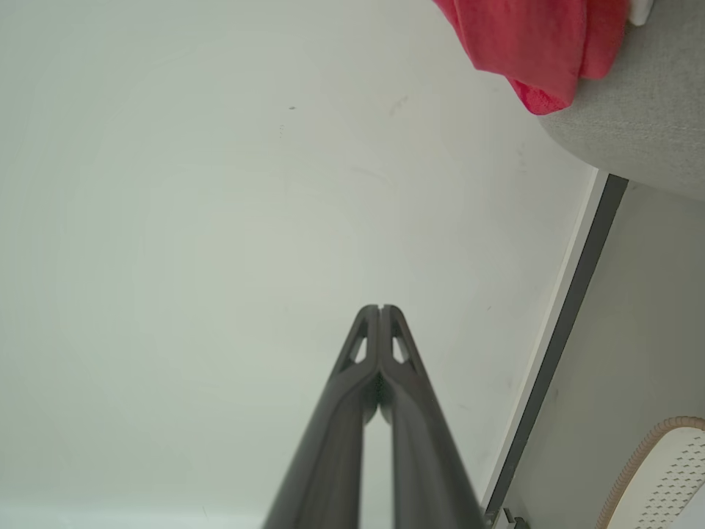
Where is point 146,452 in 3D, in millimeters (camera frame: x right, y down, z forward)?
(-510, 463, 876)

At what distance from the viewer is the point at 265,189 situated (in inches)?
25.01

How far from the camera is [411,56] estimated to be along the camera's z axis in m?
0.552

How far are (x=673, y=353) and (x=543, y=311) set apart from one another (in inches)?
9.19

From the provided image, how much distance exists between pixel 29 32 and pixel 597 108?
30.05 inches

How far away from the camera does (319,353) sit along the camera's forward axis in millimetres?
753

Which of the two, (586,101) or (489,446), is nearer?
(586,101)

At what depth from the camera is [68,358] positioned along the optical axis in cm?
77.9

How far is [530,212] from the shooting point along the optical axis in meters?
0.627

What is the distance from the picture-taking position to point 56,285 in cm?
71.7

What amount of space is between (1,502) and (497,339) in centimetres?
142.3

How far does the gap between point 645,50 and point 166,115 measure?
62.3 centimetres

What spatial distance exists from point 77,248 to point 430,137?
662 millimetres

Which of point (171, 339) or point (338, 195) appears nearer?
point (338, 195)

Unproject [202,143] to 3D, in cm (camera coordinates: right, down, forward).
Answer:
(-24.2, -19.4, 61.3)

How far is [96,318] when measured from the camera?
0.741 metres

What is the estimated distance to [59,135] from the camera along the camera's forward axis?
2.021ft

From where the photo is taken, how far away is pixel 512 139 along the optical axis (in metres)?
0.585

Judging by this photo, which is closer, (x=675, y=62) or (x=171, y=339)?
(x=675, y=62)

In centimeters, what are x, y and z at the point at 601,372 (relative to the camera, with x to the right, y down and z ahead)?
(49.3, 21.4, 64.8)

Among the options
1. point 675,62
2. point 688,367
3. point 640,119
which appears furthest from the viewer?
point 688,367

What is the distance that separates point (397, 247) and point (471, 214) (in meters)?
0.146

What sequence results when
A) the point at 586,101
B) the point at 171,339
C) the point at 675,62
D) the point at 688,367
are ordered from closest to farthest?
1. the point at 675,62
2. the point at 586,101
3. the point at 688,367
4. the point at 171,339
